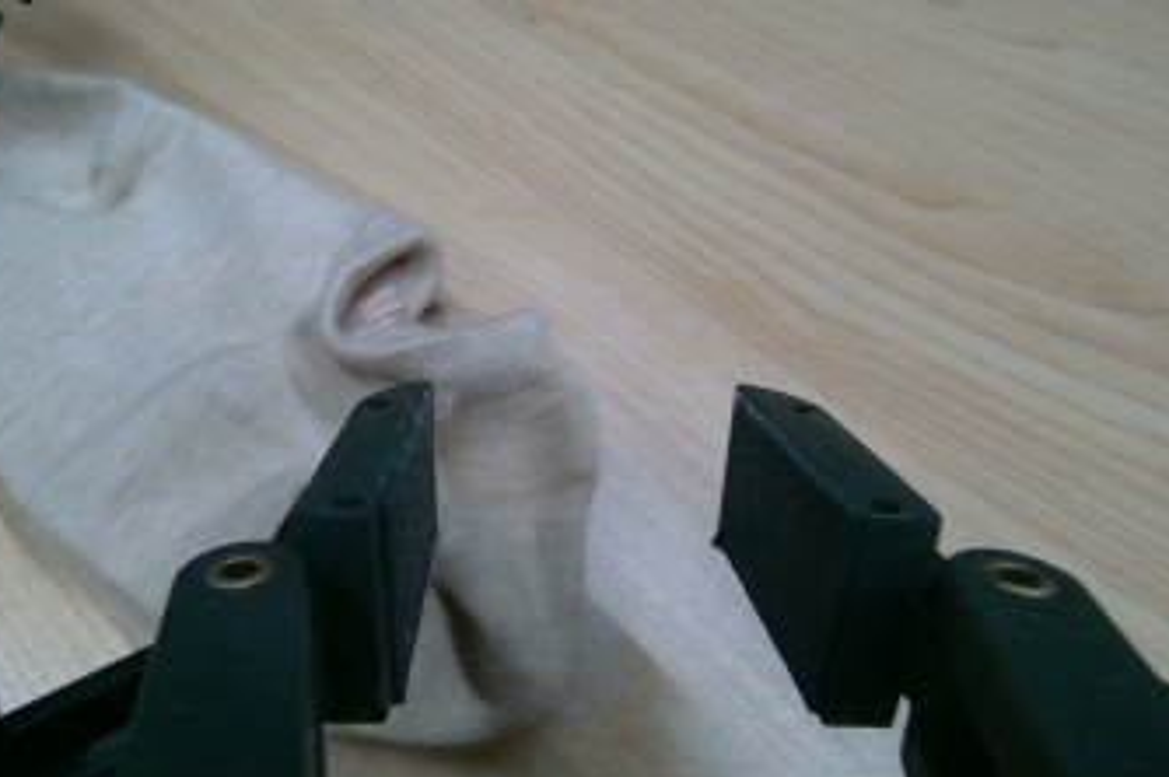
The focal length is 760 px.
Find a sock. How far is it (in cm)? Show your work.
Location: (141, 306)
Edge pixels: (115, 615), (328, 189)
Size in pixels = √((328 - 115)² + (615 - 189)²) = 476 px
True size ≈ 8.8 cm
Depth = focal length × true size / size in pixels = 760 × 8.8 / 476 = 14.1 cm
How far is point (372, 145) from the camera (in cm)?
19.6
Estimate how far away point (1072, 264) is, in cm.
18.2
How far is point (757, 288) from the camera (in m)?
0.173
